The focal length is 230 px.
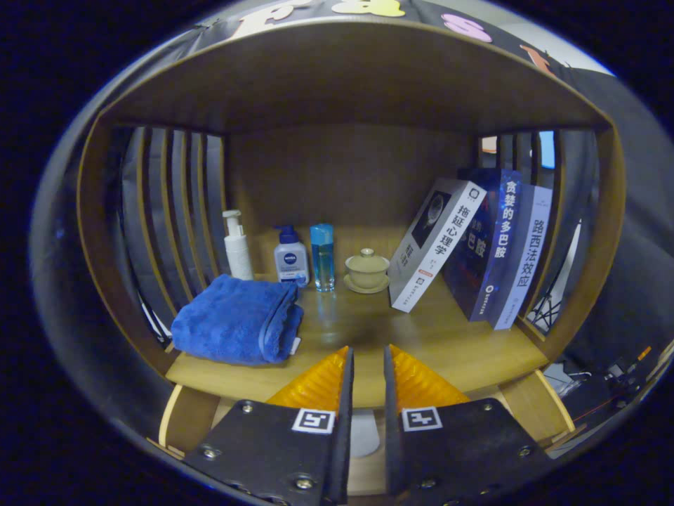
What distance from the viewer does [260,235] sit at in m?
0.48

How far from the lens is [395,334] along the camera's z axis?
301 mm

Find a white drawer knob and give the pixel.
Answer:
(364, 433)

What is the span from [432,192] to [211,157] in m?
0.44

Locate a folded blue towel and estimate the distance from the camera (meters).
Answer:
[236, 319], 0.256 meters

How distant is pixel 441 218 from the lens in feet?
1.02

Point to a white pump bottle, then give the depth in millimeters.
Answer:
[238, 245], 390 millimeters

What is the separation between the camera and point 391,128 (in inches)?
15.10

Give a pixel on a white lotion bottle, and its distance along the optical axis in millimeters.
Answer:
(291, 256), 413 millimeters

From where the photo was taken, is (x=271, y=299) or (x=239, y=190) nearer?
(x=271, y=299)

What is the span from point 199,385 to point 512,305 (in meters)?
0.45

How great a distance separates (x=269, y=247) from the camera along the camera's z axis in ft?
1.59

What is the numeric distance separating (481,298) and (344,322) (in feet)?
0.70

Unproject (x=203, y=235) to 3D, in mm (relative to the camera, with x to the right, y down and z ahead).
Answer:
(-239, -37, 360)

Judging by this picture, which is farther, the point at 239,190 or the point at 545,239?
the point at 239,190

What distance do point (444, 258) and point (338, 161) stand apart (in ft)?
0.93

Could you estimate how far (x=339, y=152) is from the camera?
40.8 centimetres

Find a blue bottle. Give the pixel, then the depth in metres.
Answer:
(323, 256), 0.401 metres

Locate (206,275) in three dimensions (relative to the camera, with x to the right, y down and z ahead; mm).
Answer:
(-235, 41, 363)

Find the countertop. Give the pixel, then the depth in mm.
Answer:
(451, 351), 250 mm

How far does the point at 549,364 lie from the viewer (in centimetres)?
17.3

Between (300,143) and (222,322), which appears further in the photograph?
(300,143)

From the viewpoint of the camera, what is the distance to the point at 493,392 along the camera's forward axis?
242mm
